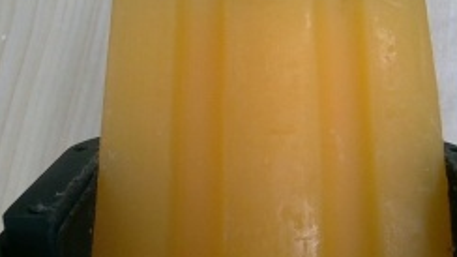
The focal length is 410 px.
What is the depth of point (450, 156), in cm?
8.3
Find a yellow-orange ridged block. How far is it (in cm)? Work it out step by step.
Pixel: (274, 256)
Opposite edges: (100, 169), (442, 169)
Apparent size = 442 - 100 = 342 px
Real size ≈ 6.6 cm
Depth = focal length × real size / apparent size = 410 × 6.6 / 342 = 7.9 cm
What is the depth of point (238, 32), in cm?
8.0
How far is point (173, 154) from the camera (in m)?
0.078
